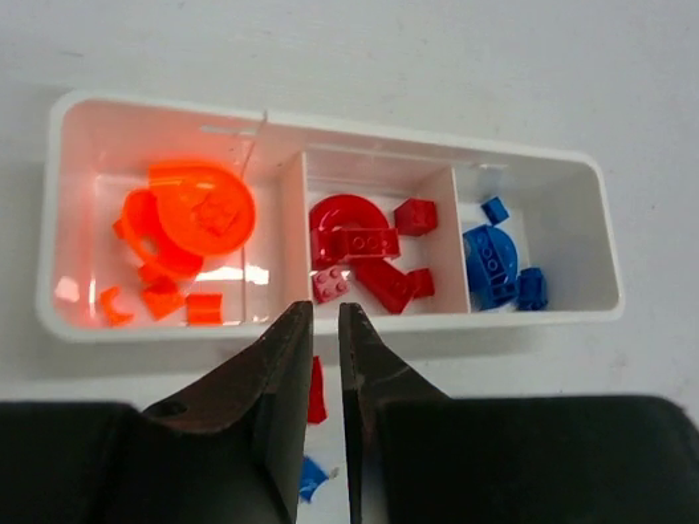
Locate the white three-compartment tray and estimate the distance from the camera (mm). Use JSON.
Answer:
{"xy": [597, 235], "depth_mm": 296}

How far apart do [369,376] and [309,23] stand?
0.288 meters

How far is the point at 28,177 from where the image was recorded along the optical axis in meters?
0.243

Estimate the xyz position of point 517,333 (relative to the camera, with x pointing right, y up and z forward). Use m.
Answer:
(0.107, -0.045, 0.328)

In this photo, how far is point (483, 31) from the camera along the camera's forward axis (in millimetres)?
377

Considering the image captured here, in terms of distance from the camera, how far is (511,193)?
12.93 inches

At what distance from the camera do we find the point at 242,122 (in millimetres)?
227

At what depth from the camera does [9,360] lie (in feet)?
0.735

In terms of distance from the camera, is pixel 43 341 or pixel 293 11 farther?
pixel 293 11

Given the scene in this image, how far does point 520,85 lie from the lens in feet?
1.244

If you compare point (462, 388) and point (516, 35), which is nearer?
point (462, 388)

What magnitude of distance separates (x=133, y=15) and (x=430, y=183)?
0.616 ft

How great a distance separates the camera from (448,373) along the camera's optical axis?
0.304 m

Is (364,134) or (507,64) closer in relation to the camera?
(364,134)

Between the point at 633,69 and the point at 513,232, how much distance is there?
0.723 feet

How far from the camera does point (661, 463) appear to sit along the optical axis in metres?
0.031

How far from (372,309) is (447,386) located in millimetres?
65

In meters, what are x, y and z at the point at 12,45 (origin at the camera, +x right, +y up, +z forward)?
(-0.166, 0.106, 0.252)
